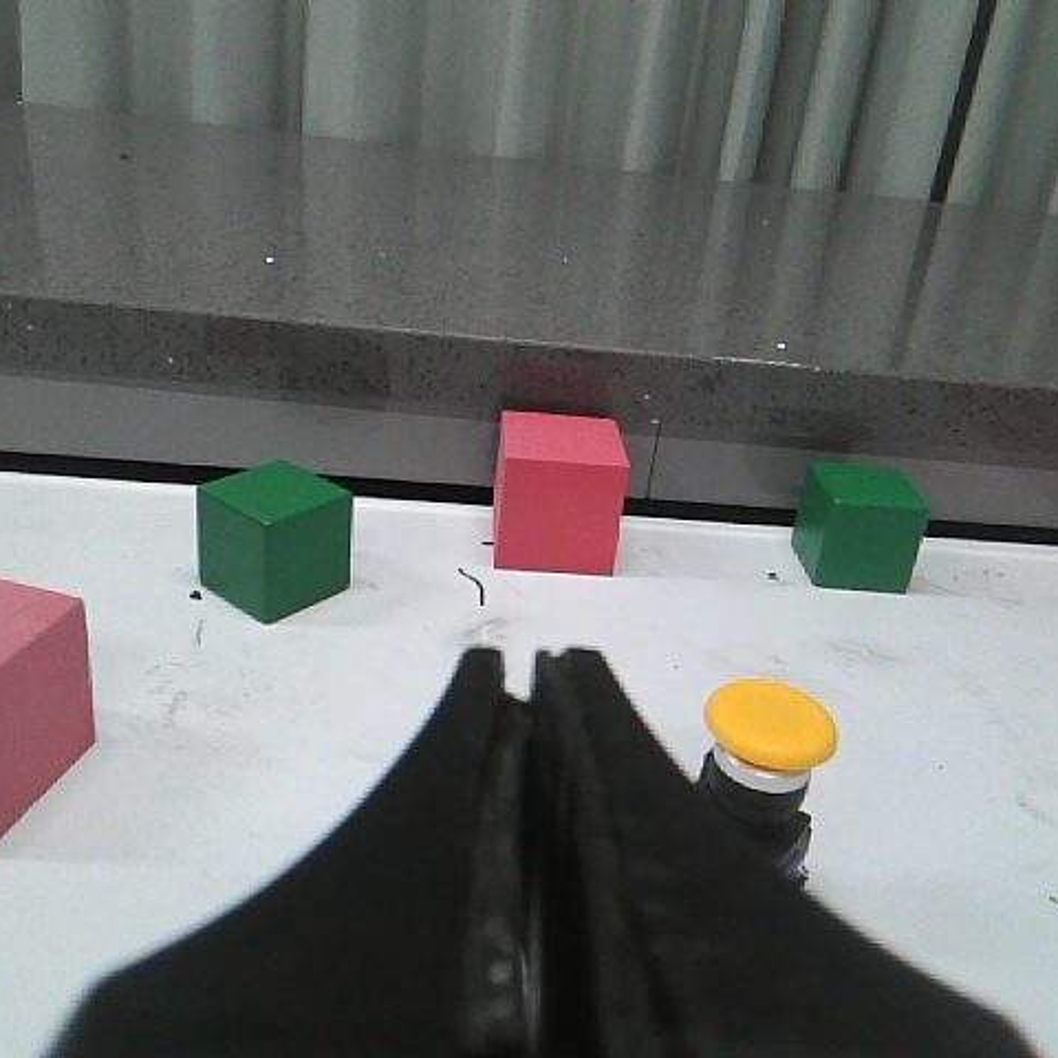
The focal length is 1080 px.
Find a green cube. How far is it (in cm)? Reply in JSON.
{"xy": [274, 523], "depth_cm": 44.2}
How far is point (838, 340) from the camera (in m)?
0.61
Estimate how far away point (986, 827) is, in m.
0.39
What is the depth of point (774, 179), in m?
1.18
